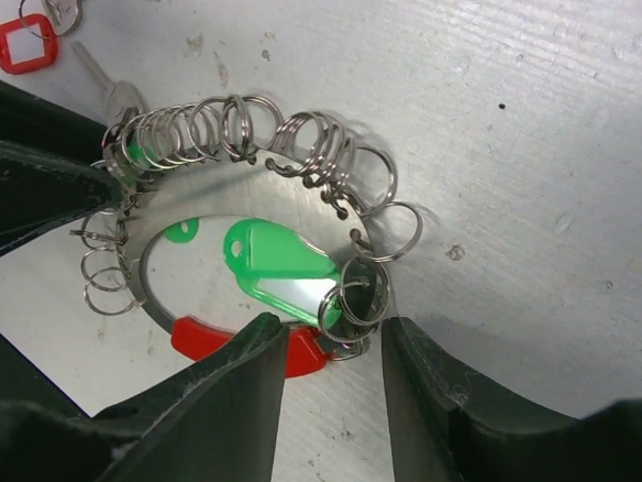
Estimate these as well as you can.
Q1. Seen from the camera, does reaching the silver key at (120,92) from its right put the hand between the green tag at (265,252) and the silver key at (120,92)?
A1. yes

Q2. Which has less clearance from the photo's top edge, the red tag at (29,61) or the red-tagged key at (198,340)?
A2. the red tag

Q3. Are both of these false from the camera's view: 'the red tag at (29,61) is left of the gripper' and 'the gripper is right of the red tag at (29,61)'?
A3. no

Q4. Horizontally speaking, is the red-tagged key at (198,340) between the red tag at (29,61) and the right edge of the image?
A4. yes

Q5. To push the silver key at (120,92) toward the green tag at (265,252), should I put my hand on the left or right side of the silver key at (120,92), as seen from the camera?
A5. left

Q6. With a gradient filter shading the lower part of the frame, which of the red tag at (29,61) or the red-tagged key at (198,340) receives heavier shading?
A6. the red-tagged key

